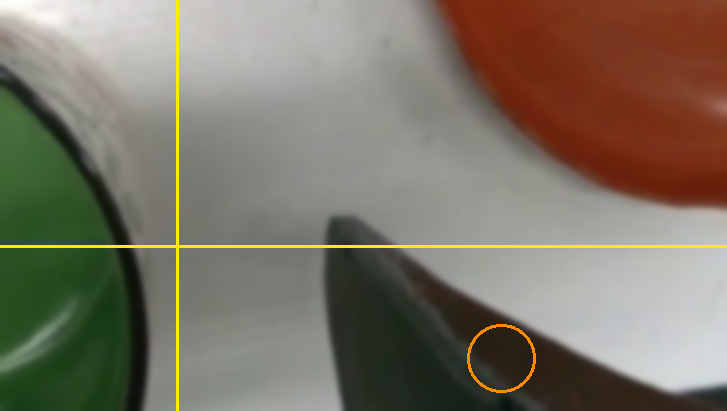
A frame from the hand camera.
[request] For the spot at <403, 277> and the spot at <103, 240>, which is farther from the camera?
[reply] The spot at <103, 240>.
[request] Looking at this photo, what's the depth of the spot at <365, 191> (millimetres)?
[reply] Approx. 246 mm.
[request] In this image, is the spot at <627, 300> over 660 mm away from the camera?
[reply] No.
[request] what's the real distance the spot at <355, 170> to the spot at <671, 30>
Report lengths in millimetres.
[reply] Approx. 89 mm.
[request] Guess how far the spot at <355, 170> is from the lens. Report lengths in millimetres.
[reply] Approx. 244 mm.
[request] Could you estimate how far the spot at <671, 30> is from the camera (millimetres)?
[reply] Approx. 253 mm.
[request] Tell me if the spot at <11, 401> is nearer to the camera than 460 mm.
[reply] Yes.
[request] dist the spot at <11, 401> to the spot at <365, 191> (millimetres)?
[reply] Approx. 105 mm.
